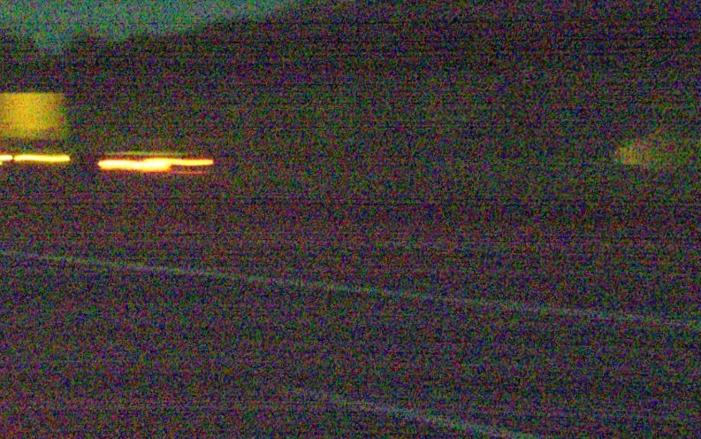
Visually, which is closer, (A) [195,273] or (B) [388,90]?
(A) [195,273]

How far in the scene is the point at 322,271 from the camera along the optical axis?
10.8 meters

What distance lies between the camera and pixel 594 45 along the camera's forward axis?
3997cm

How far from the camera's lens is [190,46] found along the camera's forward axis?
54487 mm

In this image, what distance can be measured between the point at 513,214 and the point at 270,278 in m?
2.75

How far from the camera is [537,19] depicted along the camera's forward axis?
40.8m

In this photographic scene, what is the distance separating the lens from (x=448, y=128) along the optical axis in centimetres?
3712

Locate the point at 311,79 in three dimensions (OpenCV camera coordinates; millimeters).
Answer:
(-2018, -7034, 45922)

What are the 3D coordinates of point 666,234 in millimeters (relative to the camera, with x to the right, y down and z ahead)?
(2934, 117, 9243)

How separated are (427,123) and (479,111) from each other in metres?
2.13

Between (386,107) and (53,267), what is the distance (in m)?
30.4

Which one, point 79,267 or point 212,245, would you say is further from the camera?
point 212,245

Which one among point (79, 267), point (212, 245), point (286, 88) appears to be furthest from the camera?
point (286, 88)

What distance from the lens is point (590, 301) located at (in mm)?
8980

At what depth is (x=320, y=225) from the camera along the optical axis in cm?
1112

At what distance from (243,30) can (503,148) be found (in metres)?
25.5

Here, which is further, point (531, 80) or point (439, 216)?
point (531, 80)

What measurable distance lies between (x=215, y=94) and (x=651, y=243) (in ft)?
135

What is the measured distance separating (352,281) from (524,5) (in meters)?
33.3

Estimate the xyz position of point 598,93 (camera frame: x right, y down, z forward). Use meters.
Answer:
(9.25, -4.76, 36.15)

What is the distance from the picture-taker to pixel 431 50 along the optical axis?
152ft

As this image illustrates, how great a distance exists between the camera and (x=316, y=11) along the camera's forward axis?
47828 mm

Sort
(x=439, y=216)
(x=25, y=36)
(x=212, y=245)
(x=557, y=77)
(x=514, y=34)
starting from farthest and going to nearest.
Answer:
(x=25, y=36)
(x=514, y=34)
(x=557, y=77)
(x=212, y=245)
(x=439, y=216)
